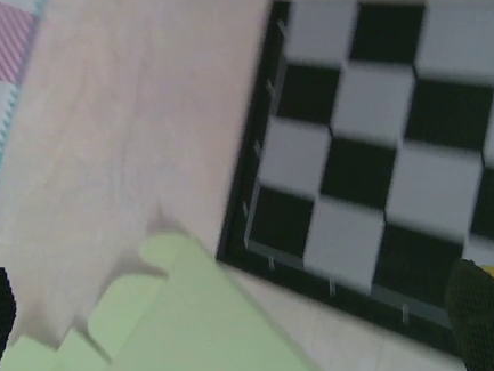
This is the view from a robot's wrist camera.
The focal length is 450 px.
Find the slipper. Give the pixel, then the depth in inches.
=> I'd need a view that shows the slipper, and this one doesn't.
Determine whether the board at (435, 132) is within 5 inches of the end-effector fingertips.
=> no
